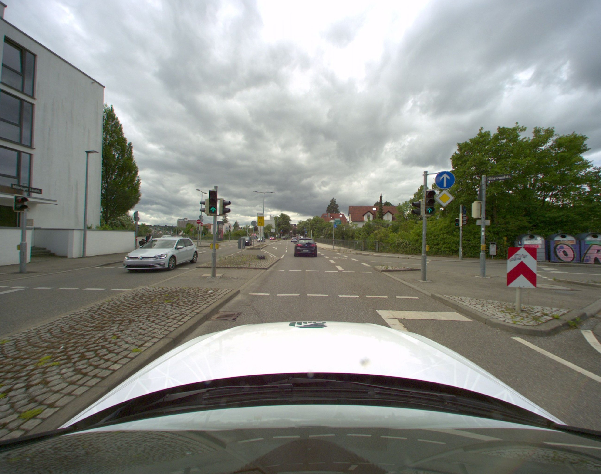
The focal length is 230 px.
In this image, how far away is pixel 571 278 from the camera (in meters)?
8.30

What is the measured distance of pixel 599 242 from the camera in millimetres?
11516

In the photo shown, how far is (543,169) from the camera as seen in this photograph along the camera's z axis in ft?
46.8

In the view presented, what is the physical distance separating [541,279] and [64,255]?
891 inches

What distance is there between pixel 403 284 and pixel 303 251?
31.3ft

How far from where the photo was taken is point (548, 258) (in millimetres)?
12767

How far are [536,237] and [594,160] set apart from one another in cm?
533

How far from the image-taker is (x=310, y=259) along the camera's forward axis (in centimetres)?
1498

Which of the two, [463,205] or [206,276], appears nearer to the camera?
[206,276]

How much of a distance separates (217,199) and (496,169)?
51.9 feet

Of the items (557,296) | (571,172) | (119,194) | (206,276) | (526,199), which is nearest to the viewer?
(557,296)

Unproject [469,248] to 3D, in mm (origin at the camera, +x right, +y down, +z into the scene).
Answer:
(12031, 796, 15773)

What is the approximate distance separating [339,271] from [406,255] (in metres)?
10.8

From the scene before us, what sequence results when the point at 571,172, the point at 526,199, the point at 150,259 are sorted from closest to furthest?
1. the point at 150,259
2. the point at 571,172
3. the point at 526,199

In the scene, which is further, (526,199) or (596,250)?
(526,199)

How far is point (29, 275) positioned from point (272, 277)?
29.0ft

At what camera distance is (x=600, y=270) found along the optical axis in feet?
34.6

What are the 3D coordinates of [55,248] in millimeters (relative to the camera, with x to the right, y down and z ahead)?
(-14031, 640, 13267)

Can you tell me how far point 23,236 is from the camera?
33.9ft

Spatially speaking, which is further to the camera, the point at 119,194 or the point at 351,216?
the point at 351,216

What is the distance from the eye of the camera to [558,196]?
561 inches

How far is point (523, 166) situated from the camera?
13.3 meters

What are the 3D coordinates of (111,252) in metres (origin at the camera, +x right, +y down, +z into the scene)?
(-12.69, 1.01, 15.44)
